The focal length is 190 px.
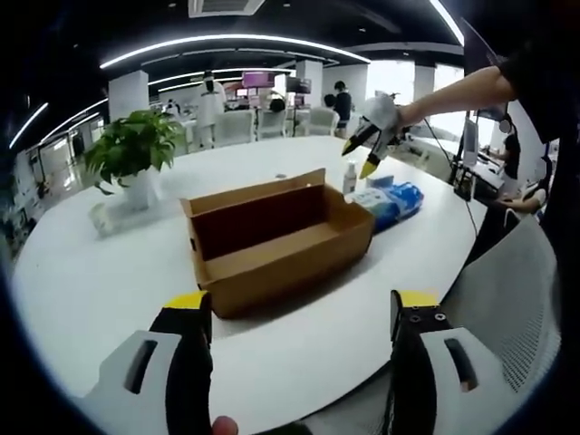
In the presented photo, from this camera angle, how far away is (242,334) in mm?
217

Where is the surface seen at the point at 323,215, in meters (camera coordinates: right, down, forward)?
(0.058, 0.013, 0.442)

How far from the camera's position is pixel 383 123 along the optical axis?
33.9 centimetres

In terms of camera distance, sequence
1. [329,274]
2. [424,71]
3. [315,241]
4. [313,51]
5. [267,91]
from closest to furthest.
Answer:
[329,274] < [315,241] < [267,91] < [424,71] < [313,51]

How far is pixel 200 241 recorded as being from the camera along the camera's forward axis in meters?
0.312

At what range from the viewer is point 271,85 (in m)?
2.949

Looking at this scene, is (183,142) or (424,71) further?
(424,71)

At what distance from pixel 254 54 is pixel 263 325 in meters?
6.725

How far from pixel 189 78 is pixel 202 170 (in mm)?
6423

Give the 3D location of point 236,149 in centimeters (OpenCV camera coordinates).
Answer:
(-34.1, -32.8, 98.4)

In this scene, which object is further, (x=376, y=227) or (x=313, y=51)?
(x=313, y=51)

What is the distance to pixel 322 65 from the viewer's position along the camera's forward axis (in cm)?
561.1

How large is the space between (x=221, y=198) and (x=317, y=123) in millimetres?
2841

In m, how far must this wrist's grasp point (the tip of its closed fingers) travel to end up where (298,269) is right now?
0.137

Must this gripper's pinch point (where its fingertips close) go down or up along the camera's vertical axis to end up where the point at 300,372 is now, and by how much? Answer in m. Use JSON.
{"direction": "down", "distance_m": 0.153}

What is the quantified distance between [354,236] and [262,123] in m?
2.753

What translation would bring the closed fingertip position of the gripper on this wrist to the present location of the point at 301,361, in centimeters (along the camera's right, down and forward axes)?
(0.7, 14.3, 6.5)

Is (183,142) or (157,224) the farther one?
(183,142)

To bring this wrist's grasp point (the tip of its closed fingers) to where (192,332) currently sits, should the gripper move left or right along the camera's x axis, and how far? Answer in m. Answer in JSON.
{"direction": "left", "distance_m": 0.044}

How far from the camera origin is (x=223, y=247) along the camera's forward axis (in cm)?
34.2

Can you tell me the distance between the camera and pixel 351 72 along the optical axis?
202.86 inches

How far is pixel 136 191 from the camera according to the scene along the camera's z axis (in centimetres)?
42.3

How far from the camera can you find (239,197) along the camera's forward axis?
485 mm

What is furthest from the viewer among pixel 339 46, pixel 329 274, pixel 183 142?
pixel 339 46

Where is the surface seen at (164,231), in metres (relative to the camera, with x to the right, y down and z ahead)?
(-0.329, 0.054, 0.389)

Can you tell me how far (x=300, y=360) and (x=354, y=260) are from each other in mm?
206

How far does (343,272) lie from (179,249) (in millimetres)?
333
